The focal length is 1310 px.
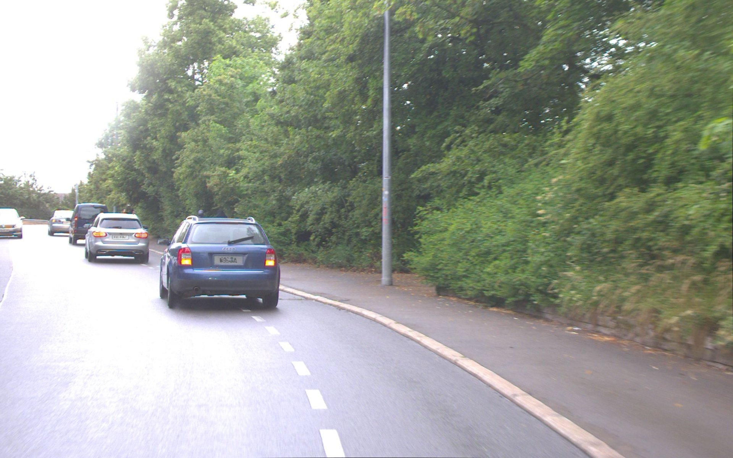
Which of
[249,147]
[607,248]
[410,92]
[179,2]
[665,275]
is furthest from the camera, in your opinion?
[179,2]

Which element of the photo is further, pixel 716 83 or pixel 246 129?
pixel 246 129

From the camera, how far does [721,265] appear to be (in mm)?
12061

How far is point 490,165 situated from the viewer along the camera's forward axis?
72.1 ft

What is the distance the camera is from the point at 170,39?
58549 millimetres

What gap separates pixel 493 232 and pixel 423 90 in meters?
8.74

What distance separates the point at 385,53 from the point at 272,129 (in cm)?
1467

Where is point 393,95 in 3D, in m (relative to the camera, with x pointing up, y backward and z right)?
(2.68, -27.50, 0.63)

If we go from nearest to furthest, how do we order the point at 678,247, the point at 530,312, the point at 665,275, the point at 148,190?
1. the point at 678,247
2. the point at 665,275
3. the point at 530,312
4. the point at 148,190

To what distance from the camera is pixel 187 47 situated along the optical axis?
5252 cm

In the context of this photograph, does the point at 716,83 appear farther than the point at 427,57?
No

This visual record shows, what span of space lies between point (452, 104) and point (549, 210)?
1006cm

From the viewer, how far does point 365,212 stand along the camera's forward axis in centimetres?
3565

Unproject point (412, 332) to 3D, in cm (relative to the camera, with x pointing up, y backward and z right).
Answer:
(-130, -1583, 58)

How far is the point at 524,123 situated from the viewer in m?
25.1

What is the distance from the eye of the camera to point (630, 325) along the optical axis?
1448cm

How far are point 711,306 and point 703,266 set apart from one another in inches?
21.2

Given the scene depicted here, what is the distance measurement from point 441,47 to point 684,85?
12.6m

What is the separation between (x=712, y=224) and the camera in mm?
12301

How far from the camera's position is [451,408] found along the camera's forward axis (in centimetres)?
1020

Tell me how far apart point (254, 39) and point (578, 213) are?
35.8m

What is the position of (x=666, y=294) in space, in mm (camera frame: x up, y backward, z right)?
(-751, -14224, 3287)

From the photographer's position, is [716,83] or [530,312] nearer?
[716,83]
